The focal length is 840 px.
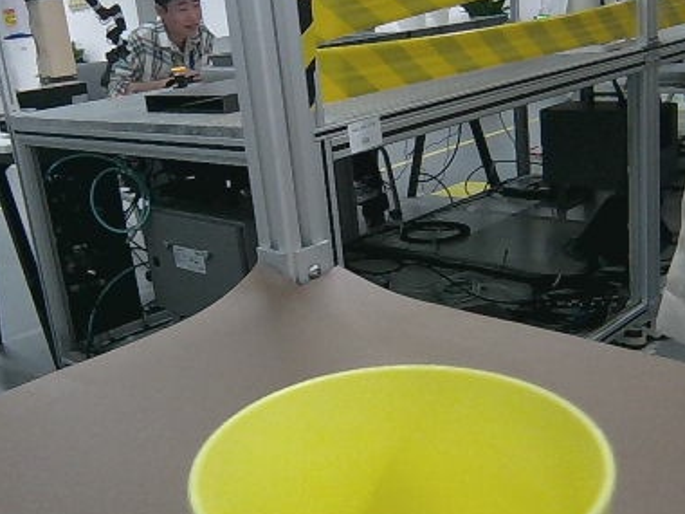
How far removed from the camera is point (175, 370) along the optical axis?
0.55 m

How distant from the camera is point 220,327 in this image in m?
0.62

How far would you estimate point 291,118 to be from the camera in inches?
26.42

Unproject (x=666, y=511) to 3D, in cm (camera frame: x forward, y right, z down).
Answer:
(34.6, 13.1, 10.3)

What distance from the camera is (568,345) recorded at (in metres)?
0.52

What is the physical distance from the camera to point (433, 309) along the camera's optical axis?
613 millimetres

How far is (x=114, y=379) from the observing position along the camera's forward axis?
54.7cm

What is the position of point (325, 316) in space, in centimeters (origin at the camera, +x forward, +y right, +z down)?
(62.1, -1.3, 4.4)

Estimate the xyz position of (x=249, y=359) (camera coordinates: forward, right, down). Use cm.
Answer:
(55.5, -6.2, 6.8)

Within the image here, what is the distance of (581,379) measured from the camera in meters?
0.47

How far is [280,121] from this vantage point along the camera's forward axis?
66.7cm

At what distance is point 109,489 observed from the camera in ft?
1.36
